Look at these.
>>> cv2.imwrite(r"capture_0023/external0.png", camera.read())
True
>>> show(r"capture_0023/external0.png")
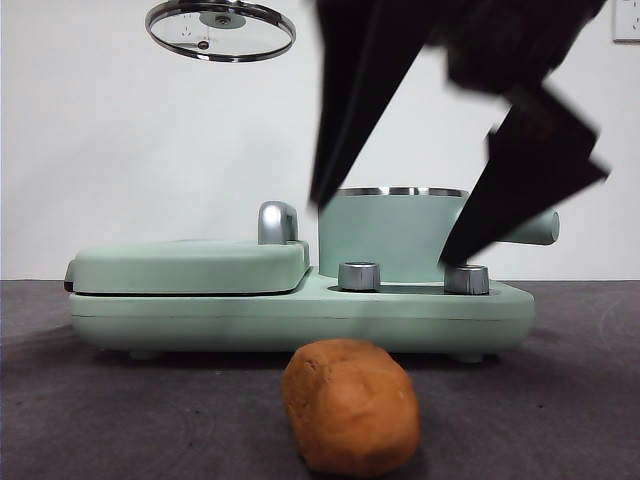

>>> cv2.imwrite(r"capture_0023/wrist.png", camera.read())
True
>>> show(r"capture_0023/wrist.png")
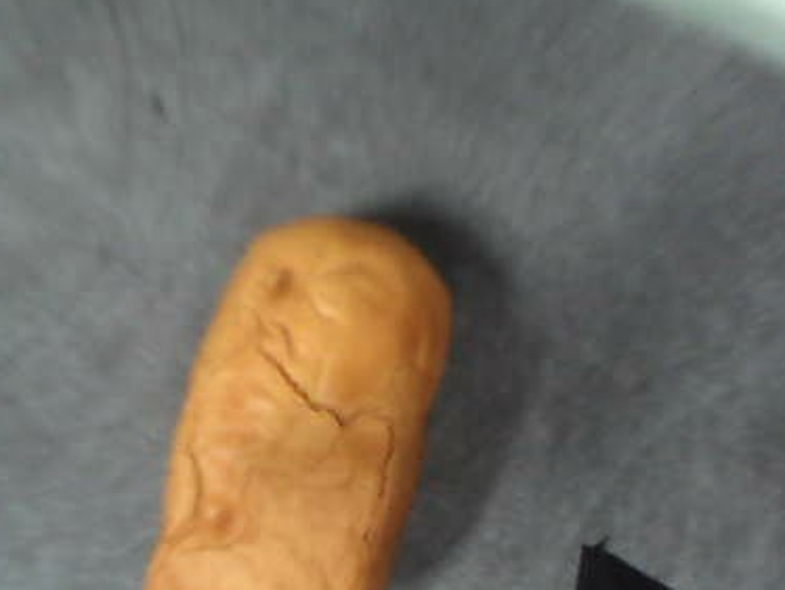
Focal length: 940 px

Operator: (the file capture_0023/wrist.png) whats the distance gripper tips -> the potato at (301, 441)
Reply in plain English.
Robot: The gap from the gripper tips to the potato at (301, 441) is around 0.051 m.
